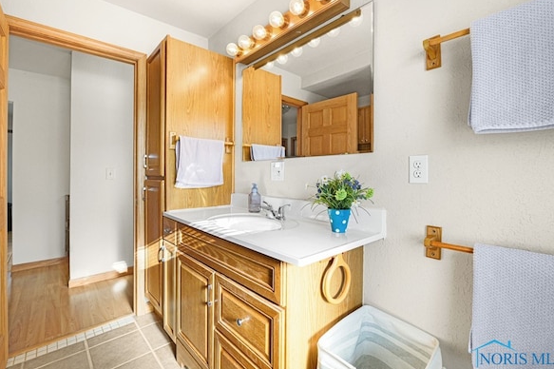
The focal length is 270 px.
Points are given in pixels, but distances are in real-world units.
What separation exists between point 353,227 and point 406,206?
0.25 meters

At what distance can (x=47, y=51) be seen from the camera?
2513 millimetres

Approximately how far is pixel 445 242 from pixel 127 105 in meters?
3.03

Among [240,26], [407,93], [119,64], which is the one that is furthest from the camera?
[119,64]

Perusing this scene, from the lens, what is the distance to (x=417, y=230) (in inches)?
44.3

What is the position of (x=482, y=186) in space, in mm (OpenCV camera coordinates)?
(728, 8, 962)

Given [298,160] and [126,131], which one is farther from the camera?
[126,131]

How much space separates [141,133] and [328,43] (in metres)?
1.57

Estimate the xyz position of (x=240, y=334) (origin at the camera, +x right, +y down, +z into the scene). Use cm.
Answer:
(-15, 60, 108)

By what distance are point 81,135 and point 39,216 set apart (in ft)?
4.00

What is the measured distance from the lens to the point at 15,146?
2.94 m

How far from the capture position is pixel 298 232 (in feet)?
3.94

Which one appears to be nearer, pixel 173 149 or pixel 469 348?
pixel 469 348

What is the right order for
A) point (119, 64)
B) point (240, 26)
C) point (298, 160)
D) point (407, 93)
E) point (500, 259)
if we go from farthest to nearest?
point (119, 64), point (240, 26), point (298, 160), point (407, 93), point (500, 259)

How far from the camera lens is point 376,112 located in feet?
4.08

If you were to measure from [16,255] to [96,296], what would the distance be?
4.48ft

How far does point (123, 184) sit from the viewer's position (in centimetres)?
289

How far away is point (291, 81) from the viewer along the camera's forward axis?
163cm

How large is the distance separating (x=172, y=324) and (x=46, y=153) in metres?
2.79

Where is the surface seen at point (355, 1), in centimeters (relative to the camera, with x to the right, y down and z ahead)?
(39, -90, 132)

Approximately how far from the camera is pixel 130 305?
2.23m

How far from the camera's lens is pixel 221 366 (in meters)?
1.20

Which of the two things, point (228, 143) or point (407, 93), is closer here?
point (407, 93)
